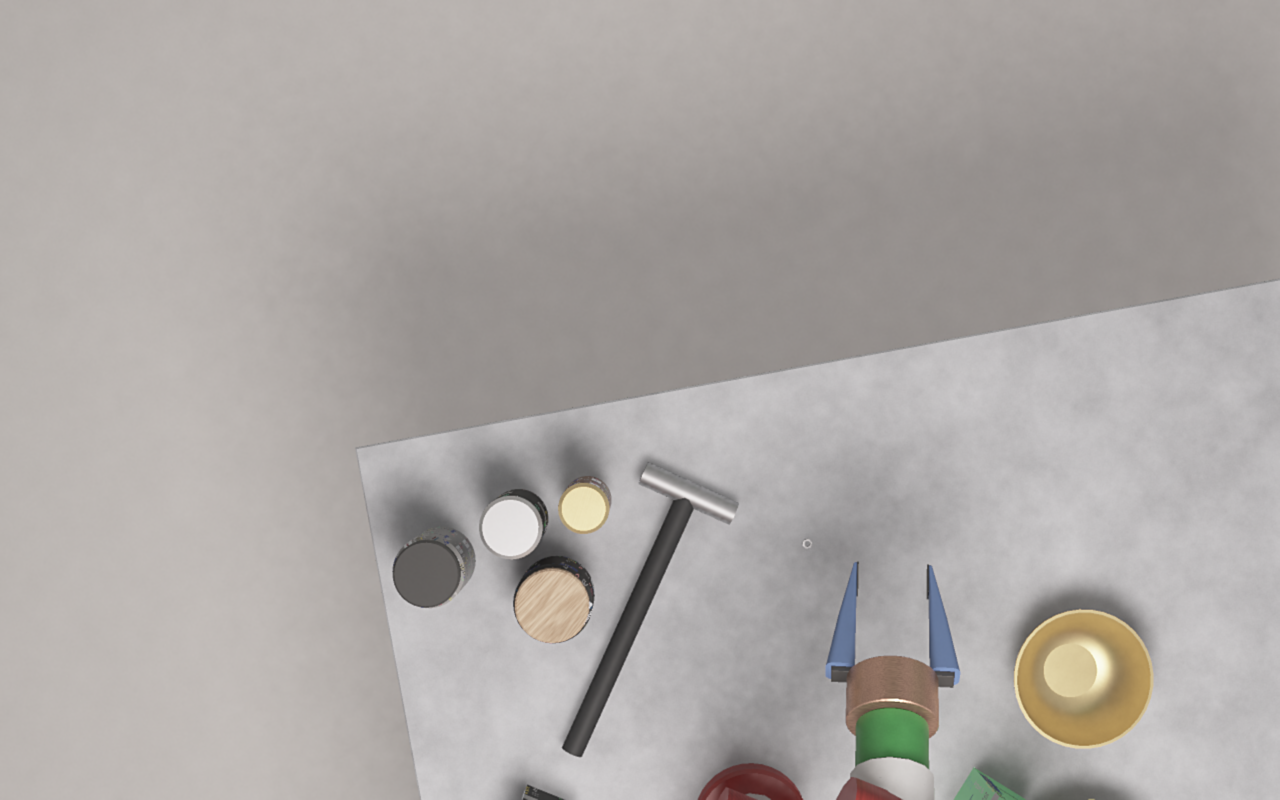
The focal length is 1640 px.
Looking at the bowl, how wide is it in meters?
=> 0.15
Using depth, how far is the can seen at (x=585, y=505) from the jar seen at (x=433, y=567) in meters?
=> 0.17
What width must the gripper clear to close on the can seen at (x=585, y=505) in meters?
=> 0.05
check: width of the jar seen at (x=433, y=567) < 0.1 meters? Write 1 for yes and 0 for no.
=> 1
